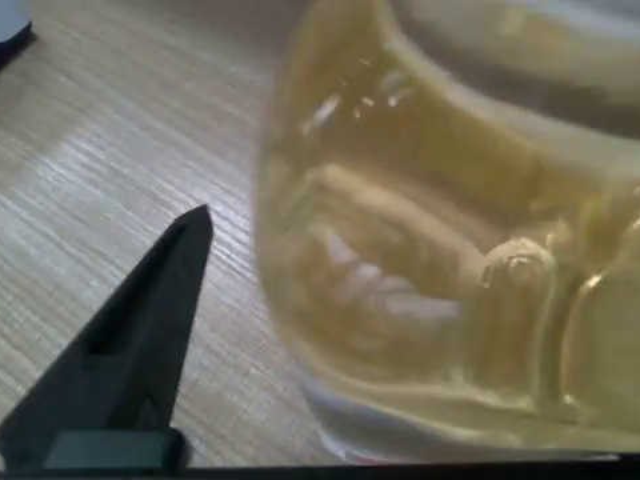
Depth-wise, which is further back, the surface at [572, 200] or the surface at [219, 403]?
The surface at [572, 200], it's more distant.
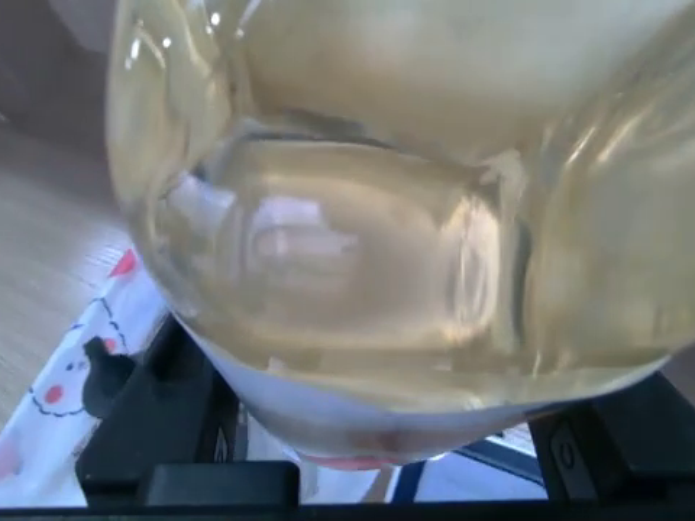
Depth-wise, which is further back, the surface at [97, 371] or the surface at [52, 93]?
The surface at [52, 93], it's more distant.
